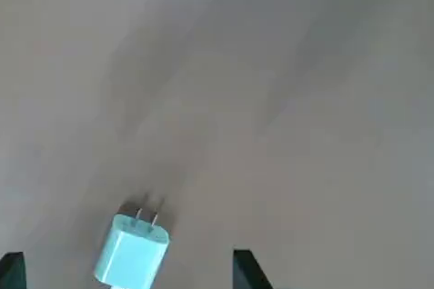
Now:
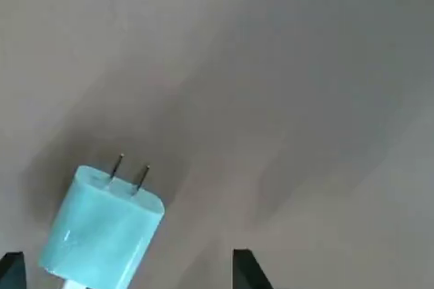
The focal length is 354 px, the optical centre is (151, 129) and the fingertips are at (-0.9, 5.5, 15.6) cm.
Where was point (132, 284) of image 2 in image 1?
[153, 286]
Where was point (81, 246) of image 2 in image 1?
[119, 266]
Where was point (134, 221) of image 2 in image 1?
[150, 249]
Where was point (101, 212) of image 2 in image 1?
[130, 245]
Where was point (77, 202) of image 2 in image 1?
[116, 240]
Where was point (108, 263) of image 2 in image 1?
[136, 274]
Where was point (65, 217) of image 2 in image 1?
[108, 249]
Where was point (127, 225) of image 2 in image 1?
[146, 252]
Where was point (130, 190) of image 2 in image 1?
[148, 228]
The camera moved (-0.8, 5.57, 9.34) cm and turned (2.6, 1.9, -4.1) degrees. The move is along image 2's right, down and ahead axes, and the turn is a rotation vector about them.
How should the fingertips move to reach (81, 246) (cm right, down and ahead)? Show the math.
In image 1: (119, 266)
Lens distortion: small
With the camera's turn undone = (119, 266) rotated by (-2.6, -1.9, 4.1) degrees = (96, 282)
Shift in y = 282 - 246 = 36 px
Pixels from centre = 282 - 129 = 153 px
Depth = (focal length * move down - pixels from centre * move ahead) / shift = (354 * 5.57 - 153 * 9.34) / 36 = (1971.78 - 1429.02) / 36 = 542.76 / 36 = 15.1 cm
Right of the camera = (x - centre x) * depth / focal length = (81 - 151) * 15.1 / 354 = -3.0 cm
Down from the camera = (y - centre y) * depth / focal length = (246 - 129) * 15.1 / 354 = 5.0 cm
From the fingertips = (right, down, depth) - fingertips = (-3.0, 5.0, 15.1) - (-0.9, 5.5, 15.6) = (-2.1, -0.5, -0.5) cm
Between the fingers? maybe
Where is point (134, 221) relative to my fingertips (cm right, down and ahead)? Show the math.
In image 1: (150, 249)
Lens distortion: small
With the camera's turn undone = (150, 249) rotated by (-2.6, -1.9, 4.1) degrees = (129, 267)
Shift in y = 267 - 221 = 46 px
Pixels from centre = 267 - 129 = 138 px
Depth = (focal length * move down - pixels from centre * move ahead) / shift = (354 * 5.57 - 138 * 9.34) / 46 = (1971.78 - 1288.92) / 46 = 682.86 / 46 = 14.8 cm
Right of the camera = (x - centre x) * depth / focal length = (134 - 151) * 14.8 / 354 = -0.7 cm
Down from the camera = (y - centre y) * depth / focal length = (221 - 129) * 14.8 / 354 = 3.8 cm
From the fingertips = (right, down, depth) - fingertips = (-0.7, 3.8, 14.8) - (-0.9, 5.5, 15.6) = (0.2, -1.7, -0.8) cm
Between the fingers? maybe
